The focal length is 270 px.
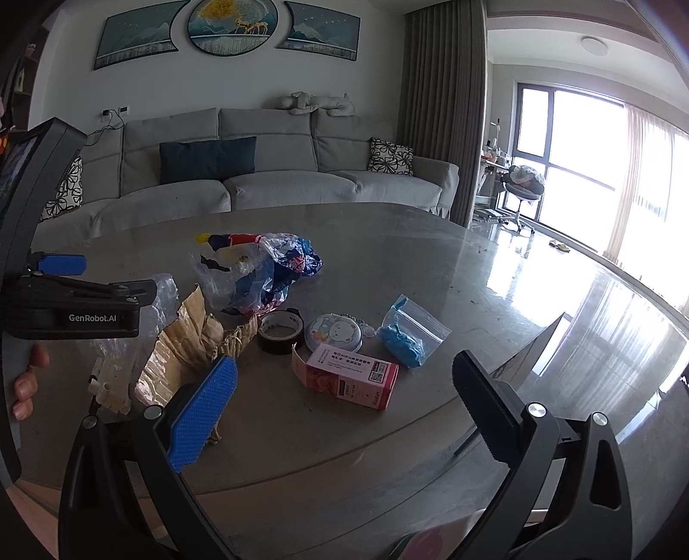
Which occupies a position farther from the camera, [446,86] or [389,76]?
[389,76]

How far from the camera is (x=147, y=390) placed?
0.114 metres

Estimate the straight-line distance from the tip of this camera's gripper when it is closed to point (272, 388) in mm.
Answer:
103

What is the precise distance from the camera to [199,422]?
0.071 meters

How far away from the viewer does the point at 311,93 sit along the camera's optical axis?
1798 millimetres

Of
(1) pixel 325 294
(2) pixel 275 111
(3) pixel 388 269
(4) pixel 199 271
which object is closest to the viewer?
(4) pixel 199 271

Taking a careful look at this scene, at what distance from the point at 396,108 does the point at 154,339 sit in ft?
9.369

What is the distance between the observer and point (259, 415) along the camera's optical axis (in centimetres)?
17.4

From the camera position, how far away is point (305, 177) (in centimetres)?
139.2

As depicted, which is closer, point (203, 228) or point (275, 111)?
point (203, 228)

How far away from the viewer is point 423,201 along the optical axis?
1.756m

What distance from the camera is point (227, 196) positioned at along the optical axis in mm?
1143

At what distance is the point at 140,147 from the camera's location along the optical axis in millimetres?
1180

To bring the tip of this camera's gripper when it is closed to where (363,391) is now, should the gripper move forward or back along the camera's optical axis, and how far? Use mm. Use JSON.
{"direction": "forward", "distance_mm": 53}

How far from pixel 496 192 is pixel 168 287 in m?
3.984

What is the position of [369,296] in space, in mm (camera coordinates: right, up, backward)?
(33, -16, -335)

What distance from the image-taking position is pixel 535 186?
2.398 m

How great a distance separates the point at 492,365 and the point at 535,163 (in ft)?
13.053

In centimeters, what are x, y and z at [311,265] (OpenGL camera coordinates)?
(-4.1, 2.3, -34.2)

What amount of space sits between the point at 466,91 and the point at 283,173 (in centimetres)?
167.6

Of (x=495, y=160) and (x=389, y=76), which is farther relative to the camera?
(x=495, y=160)

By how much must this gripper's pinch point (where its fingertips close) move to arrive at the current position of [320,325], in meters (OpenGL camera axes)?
(-0.023, -0.003, -0.124)

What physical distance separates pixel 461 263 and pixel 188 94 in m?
2.125

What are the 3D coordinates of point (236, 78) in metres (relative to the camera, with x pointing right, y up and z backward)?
(-0.825, 1.580, -1.454)

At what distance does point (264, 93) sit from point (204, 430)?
2272mm

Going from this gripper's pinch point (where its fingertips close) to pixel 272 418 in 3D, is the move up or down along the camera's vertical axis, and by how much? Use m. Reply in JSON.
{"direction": "down", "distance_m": 0.064}

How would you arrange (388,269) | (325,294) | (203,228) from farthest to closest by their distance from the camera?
(203,228)
(388,269)
(325,294)
